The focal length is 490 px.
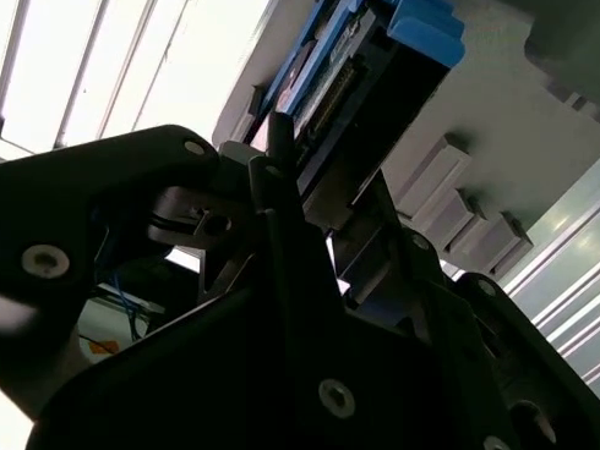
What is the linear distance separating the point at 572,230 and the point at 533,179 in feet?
0.194

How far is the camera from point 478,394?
0.257ft

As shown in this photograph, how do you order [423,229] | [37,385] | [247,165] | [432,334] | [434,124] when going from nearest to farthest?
[37,385] < [432,334] < [247,165] < [434,124] < [423,229]

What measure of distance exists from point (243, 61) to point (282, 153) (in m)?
0.153

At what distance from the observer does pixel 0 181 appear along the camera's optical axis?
7.8 cm

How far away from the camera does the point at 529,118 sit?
273 mm

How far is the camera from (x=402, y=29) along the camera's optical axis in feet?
0.368

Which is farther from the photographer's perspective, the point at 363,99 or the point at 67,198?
the point at 363,99

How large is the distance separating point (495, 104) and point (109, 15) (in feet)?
0.713

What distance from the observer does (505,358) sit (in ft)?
0.351

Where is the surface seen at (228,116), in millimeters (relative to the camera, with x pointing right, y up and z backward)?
(-41, 61, -270)

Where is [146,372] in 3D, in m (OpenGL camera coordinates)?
(-0.021, -0.020, -0.066)

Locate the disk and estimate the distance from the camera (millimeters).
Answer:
(365, 67), 120 millimeters

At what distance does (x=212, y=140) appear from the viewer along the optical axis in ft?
0.932

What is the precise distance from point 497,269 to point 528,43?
20.1 cm

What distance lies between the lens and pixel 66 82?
27.4 cm

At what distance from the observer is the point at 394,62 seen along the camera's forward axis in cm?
11.7

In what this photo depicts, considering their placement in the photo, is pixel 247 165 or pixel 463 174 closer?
pixel 247 165
